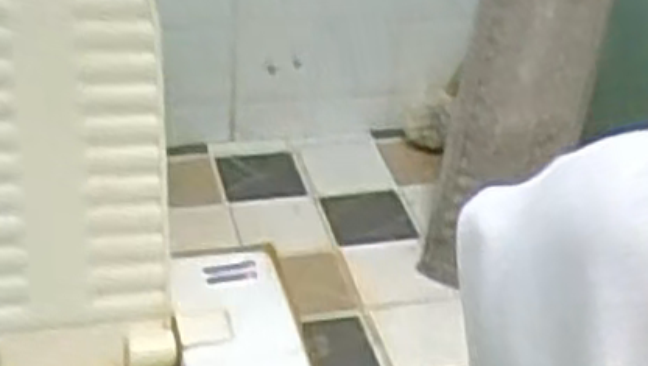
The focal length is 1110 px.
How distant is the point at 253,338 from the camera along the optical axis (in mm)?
1078

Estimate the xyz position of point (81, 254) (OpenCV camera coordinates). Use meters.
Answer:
(-0.236, 0.070, 1.084)

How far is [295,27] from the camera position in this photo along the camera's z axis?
1379mm

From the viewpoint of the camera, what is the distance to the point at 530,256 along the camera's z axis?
470 mm

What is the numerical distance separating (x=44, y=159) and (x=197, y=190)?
0.261m

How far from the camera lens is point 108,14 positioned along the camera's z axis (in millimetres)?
1046

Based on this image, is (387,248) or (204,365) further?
(387,248)

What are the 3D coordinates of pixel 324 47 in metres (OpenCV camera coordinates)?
(0.001, -0.175, 1.426)

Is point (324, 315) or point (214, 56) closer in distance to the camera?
point (324, 315)

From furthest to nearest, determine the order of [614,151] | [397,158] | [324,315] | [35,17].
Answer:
[397,158] → [324,315] → [35,17] → [614,151]

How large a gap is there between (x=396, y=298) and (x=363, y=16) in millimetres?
439

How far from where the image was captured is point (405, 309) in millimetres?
1140

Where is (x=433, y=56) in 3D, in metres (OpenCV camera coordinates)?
(0.156, -0.179, 1.567)

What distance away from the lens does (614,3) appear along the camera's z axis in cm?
106.2

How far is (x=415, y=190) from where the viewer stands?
4.303ft

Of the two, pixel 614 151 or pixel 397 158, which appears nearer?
pixel 614 151

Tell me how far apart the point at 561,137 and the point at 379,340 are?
0.919 ft

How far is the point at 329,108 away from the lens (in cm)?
146.3

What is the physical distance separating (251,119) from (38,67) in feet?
1.436

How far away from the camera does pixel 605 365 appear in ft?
1.422

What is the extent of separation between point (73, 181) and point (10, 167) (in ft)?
0.198

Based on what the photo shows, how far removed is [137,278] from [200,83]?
0.356m

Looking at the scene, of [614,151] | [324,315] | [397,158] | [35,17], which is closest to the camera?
[614,151]
